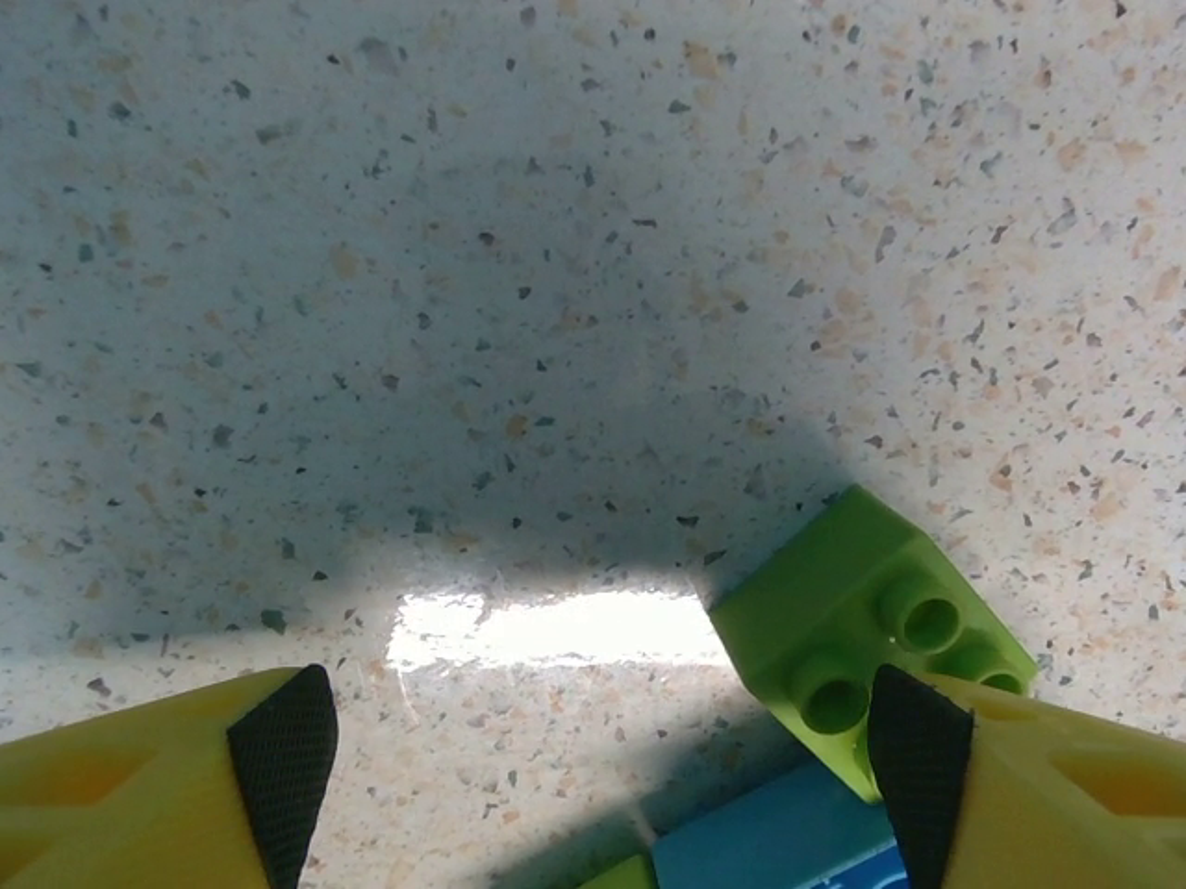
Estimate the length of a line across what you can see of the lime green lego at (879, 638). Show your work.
Physical size ≈ 3.1 cm
Endpoints: (781, 722), (959, 572)
Apparent size = √((959 - 781)² + (722 - 572)²) = 233 px
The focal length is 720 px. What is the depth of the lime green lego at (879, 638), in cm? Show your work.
Depth = focal length × physical size / apparent size = 720 × 3.1 / 233 = 9.6 cm
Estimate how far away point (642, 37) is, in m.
0.091
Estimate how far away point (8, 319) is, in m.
0.092
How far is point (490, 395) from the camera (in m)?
0.101
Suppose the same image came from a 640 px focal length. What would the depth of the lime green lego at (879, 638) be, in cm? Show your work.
Depth = focal length × physical size / apparent size = 640 × 3.1 / 233 = 8.5 cm
